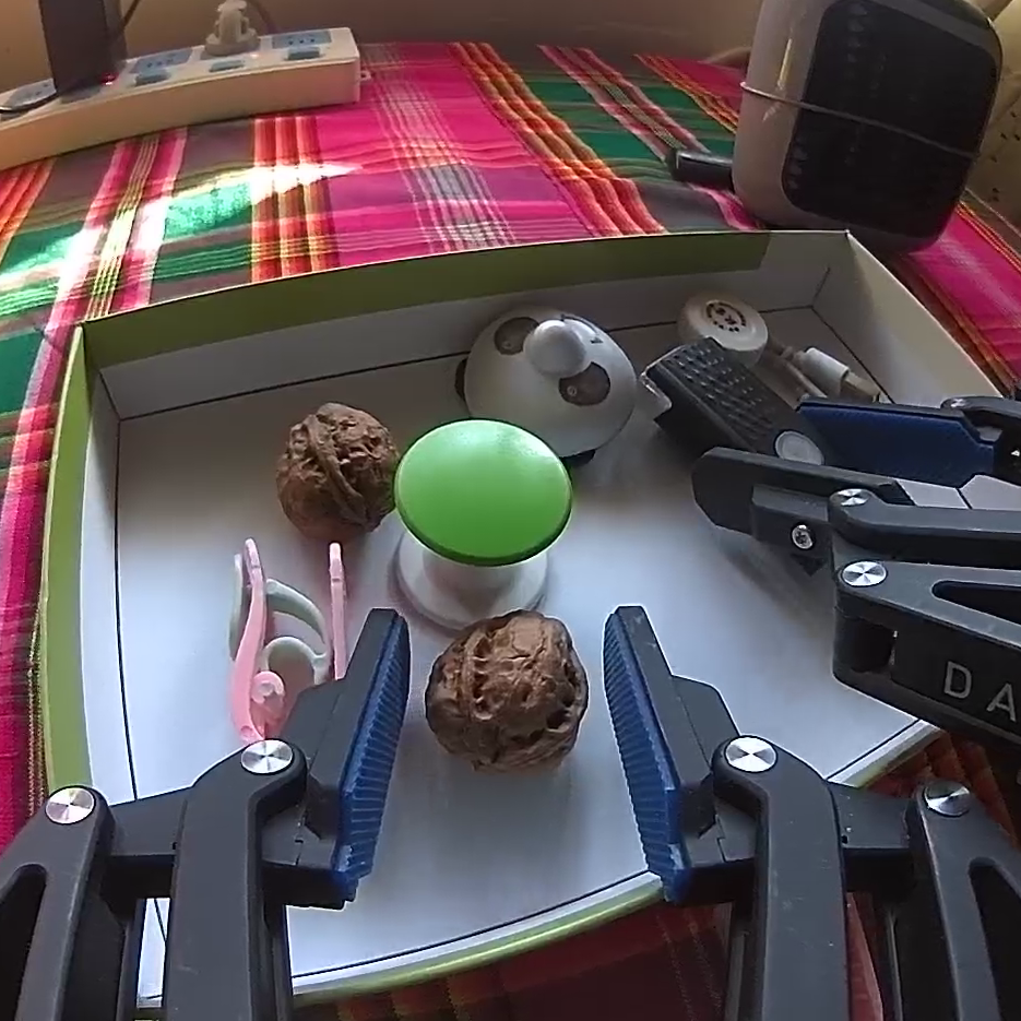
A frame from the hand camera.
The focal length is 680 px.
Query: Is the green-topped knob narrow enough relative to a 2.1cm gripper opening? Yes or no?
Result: no
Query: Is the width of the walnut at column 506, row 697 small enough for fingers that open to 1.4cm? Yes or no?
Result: no
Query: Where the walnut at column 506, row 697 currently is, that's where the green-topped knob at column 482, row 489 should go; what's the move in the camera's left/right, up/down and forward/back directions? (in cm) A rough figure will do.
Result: right 0cm / down 3cm / back 2cm
